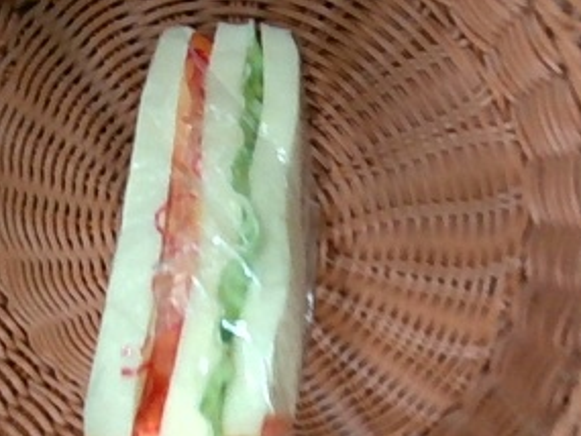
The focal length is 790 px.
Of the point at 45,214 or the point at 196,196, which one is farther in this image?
the point at 45,214

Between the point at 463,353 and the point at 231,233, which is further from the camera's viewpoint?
the point at 463,353

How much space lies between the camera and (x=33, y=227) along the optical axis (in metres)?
0.325

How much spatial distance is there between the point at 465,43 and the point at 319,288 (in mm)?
103

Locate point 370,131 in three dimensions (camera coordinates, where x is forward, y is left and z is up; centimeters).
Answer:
(28.1, -2.9, 3.0)

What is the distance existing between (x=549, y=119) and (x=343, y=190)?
0.261 ft

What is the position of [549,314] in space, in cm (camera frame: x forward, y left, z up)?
(26.1, -8.9, -3.3)

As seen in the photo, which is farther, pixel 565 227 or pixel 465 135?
pixel 465 135

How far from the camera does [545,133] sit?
24.8 centimetres

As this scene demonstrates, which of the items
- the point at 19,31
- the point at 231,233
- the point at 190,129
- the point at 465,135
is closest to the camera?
the point at 231,233

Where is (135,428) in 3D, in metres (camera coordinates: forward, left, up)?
(0.200, 0.038, -0.053)

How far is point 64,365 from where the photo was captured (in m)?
0.338

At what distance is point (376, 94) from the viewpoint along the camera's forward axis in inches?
10.93

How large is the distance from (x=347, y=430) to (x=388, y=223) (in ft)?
0.290

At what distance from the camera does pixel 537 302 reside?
26.9 centimetres

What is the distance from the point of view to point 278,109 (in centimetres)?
25.3

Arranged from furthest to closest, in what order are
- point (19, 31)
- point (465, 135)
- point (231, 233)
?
point (19, 31), point (465, 135), point (231, 233)

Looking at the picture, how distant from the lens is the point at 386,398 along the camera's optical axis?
0.993 ft

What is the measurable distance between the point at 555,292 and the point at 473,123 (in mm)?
65

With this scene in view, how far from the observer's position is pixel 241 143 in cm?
24.5

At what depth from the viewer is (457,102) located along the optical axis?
271mm

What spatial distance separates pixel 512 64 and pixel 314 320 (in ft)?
0.393

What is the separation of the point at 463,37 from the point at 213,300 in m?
0.128
